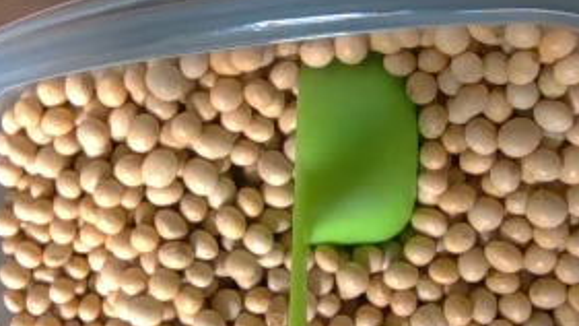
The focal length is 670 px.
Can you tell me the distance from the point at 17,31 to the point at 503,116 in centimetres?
9.1

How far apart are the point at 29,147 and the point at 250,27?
6.4cm

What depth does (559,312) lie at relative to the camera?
0.140 meters

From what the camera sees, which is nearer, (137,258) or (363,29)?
(363,29)

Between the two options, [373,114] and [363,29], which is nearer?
[363,29]

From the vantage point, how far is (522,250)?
0.455 feet

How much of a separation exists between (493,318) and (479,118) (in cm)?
4.3

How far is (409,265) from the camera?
142 millimetres

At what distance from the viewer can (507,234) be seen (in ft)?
0.449

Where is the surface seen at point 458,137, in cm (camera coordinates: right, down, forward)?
(3.3, -0.5, 13.3)

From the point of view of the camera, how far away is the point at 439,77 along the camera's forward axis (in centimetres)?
13.1

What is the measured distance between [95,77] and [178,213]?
0.034 meters

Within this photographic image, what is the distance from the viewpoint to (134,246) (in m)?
0.144

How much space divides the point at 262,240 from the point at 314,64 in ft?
0.125

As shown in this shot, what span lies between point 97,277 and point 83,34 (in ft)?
0.203

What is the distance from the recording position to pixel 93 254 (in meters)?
0.148

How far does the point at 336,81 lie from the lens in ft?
0.433

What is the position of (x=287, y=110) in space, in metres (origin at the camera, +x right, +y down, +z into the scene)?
(-0.001, -0.011, 0.136)

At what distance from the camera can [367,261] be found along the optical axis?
0.143m

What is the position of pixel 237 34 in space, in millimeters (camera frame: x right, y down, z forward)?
(-8, -21, 108)

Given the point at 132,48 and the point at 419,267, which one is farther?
the point at 419,267
